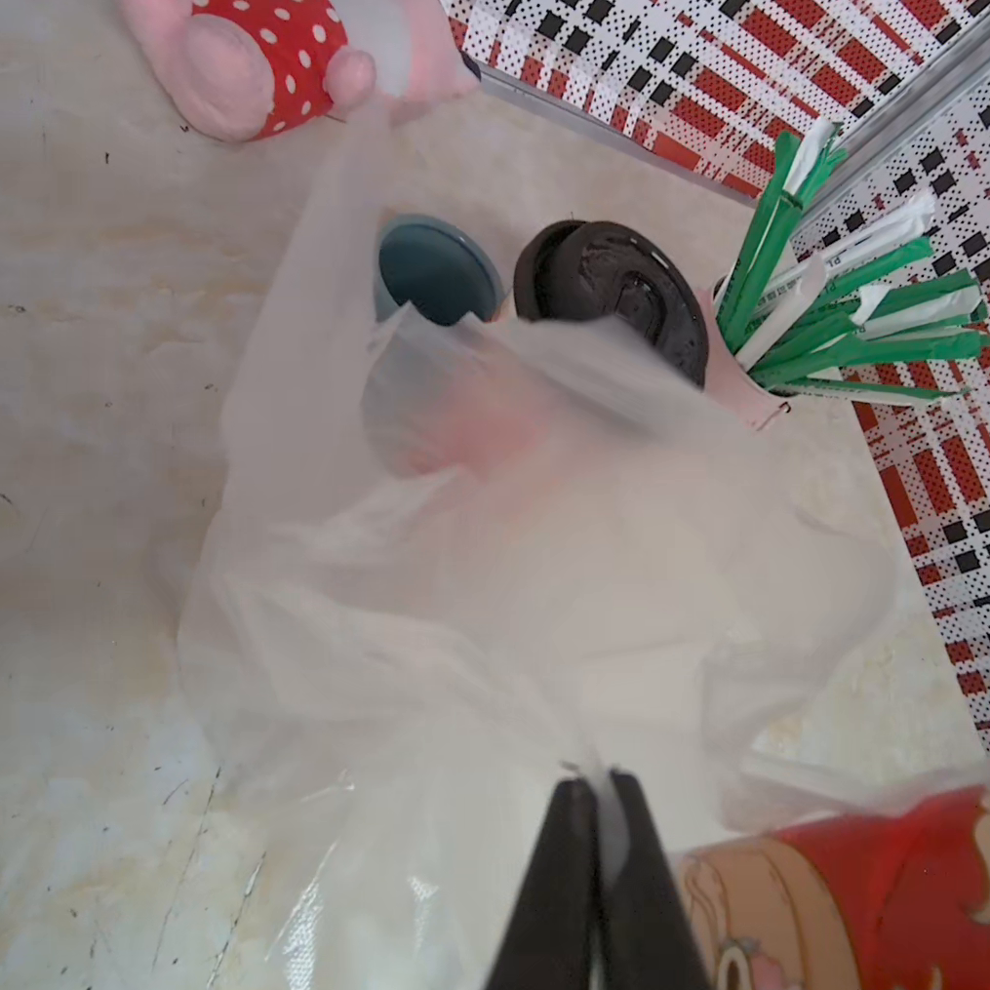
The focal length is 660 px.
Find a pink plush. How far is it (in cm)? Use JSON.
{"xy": [259, 54], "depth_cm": 32.5}
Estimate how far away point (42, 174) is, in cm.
31.1
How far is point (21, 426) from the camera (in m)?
0.268
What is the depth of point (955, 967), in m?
0.096
